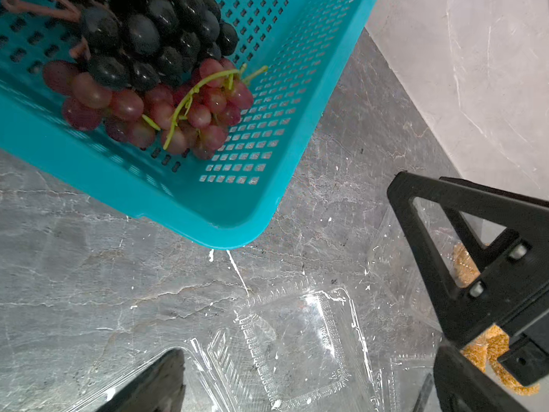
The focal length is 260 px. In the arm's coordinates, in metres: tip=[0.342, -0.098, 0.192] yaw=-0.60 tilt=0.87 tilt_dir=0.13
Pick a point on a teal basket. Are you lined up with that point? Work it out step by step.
Teal basket: at (133, 188)
Where the gripper would land if it went straight down: (176, 292)
Offset right in the image ~ -0.048 m
Offset up in the image ~ 0.067 m
Image right, in the arm's axes = (cos(yaw), sin(yaw)) = (cos(-0.60), sin(-0.60)) = (0.825, -0.565)
Image up, in the arm's axes = (-sin(yaw), cos(yaw)) = (0.565, 0.825)
Move = offset right * image right + offset up * image up = -0.048 * (0.825, -0.565) + 0.067 * (0.565, 0.825) = (-0.002, 0.082) m
Target = tip + move = (0.342, -0.098) + (-0.002, 0.082) = (0.340, -0.016) m
Distance to move = sqrt((-0.002)**2 + 0.082**2) = 0.082 m
Lined up (within 0.02 m)? 0.082 >= 0.02, so no
